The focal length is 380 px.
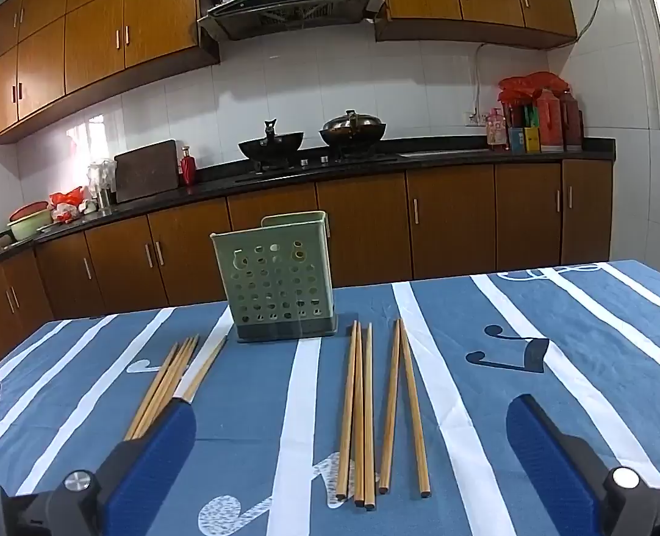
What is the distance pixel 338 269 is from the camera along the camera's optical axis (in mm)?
1612

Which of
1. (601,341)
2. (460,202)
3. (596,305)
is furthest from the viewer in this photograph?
(460,202)

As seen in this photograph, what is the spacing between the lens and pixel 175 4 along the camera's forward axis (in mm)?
1383

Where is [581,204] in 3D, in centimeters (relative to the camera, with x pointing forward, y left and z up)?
(154.4, -123.4, 34.1)

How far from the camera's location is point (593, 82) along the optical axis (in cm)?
147.2

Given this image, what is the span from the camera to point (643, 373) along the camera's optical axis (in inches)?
10.49

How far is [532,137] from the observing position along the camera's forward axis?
176.3cm

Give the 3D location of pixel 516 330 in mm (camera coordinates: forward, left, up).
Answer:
(397, -218, -71)

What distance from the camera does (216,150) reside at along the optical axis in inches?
77.27

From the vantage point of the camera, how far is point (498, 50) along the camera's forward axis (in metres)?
1.826

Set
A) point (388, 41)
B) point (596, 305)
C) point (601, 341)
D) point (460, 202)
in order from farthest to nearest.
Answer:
point (388, 41) → point (460, 202) → point (596, 305) → point (601, 341)

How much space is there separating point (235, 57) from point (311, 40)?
1.409ft

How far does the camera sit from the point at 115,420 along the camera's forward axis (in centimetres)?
32.0

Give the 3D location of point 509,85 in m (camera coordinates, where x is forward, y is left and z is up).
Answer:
(1.804, -1.010, 1.082)

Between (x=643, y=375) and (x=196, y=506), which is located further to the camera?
(x=643, y=375)

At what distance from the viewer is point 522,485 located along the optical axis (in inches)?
7.76

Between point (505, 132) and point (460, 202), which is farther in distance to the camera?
point (505, 132)

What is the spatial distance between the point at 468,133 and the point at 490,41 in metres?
0.615

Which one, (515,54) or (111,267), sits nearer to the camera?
(111,267)

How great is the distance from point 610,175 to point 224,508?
2.098m

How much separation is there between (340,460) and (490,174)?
1.540 metres

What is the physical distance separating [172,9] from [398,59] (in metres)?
1.236
